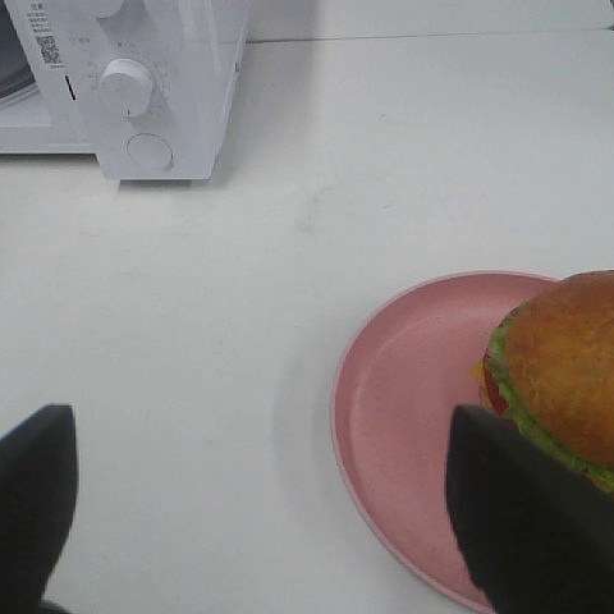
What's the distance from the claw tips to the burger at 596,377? approx. 204 millimeters
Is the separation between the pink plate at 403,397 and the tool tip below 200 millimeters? no
